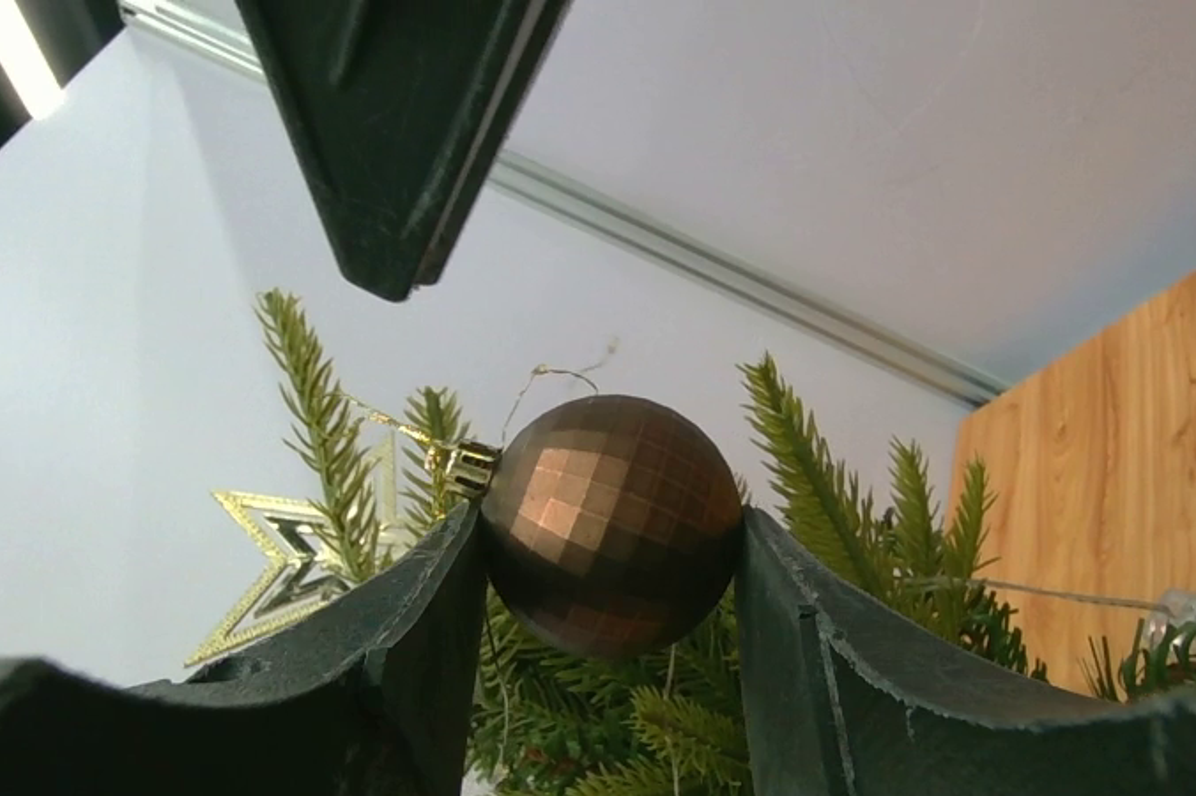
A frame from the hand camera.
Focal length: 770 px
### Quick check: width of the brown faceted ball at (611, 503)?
around 4.4 cm

